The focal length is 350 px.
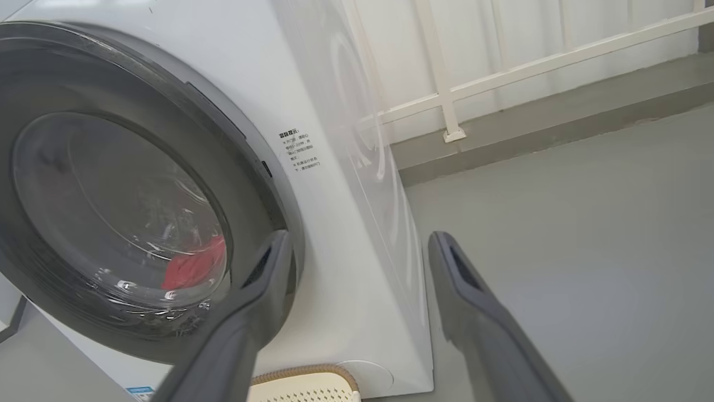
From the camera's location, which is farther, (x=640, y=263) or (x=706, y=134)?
(x=706, y=134)

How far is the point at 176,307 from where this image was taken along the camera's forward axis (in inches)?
20.48

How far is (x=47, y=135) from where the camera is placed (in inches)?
16.67

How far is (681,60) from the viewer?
1195mm

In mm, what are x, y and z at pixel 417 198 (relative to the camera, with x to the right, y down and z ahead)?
(202, -9, 1188)

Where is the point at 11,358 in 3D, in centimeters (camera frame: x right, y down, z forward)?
(-137.1, 62.2, 127.0)

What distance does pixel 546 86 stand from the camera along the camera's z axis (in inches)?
51.46

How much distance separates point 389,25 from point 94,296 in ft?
3.784

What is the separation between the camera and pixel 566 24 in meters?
1.091

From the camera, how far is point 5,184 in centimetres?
42.3

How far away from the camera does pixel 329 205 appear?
39.8cm

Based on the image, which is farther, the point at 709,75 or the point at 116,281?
the point at 709,75

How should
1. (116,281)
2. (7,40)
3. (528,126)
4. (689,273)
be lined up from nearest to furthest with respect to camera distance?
1. (7,40)
2. (116,281)
3. (689,273)
4. (528,126)

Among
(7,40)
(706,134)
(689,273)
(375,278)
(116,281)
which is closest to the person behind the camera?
(7,40)

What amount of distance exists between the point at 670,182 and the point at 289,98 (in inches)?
36.95

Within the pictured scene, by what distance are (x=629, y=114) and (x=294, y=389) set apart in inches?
47.60

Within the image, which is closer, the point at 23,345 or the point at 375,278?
the point at 375,278

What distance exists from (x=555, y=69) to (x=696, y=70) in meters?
0.438

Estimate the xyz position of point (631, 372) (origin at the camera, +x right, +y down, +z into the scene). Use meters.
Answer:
(0.407, 0.255, 0.506)

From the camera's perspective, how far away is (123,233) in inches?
22.05

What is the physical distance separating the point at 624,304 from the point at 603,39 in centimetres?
96.7

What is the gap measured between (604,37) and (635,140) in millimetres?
390

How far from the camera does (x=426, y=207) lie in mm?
1118
